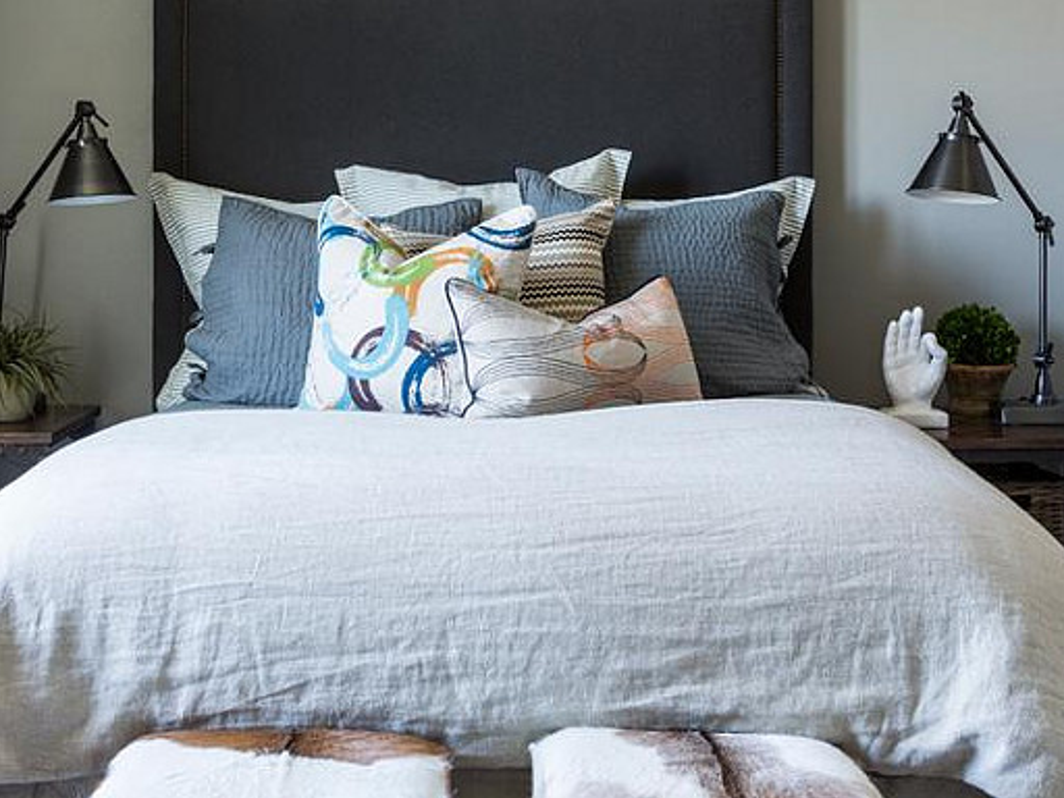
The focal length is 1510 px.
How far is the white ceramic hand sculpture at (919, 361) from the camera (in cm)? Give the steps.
Opposite edges: (918, 306), (922, 429)
True size ≈ 28.1 cm
Size in the image = √((922 - 918)² + (429 - 306)²) = 123 px
Depth = focal length × true size / size in the image = 1510 × 28.1 / 123 = 345.0 cm
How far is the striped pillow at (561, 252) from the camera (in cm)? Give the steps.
Opposite edges: (569, 211), (569, 321)
True size ≈ 22.5 cm
Size in the image = 321 - 211 = 110 px
Depth = focal length × true size / size in the image = 1510 × 22.5 / 110 = 308.9 cm
